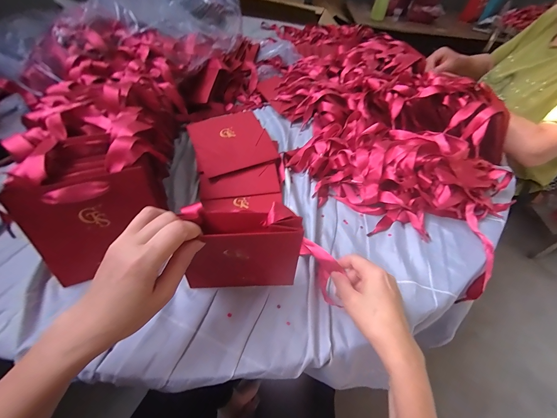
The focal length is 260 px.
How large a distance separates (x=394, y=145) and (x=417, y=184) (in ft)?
0.267

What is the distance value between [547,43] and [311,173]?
72.9 cm

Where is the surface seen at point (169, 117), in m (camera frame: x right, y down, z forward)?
(-0.218, -0.184, 0.519)

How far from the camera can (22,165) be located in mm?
286

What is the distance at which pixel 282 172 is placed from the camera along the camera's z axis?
1.630 ft

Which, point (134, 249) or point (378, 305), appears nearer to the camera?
point (134, 249)

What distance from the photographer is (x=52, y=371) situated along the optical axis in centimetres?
20.1

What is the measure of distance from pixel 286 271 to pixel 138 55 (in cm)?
51.0

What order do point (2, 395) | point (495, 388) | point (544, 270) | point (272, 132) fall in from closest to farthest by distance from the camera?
point (2, 395), point (272, 132), point (495, 388), point (544, 270)

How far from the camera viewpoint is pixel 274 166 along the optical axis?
48.7 cm

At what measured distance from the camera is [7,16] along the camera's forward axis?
65.7 cm

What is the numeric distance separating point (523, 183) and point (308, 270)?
0.809 m

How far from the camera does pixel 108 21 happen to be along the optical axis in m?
0.555

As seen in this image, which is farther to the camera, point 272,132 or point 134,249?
point 272,132

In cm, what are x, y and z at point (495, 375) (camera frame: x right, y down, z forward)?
(88.0, 67.5, 104.7)

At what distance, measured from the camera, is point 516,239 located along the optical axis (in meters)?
1.424

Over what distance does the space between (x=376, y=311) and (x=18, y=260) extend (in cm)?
46.8

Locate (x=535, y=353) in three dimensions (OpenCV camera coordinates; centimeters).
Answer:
(110.8, 62.4, 111.2)

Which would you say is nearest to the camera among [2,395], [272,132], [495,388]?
[2,395]

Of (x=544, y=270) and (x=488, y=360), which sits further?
(x=544, y=270)

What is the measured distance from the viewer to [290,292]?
1.157ft

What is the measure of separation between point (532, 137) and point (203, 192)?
0.717 meters

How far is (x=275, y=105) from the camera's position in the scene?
2.122 ft
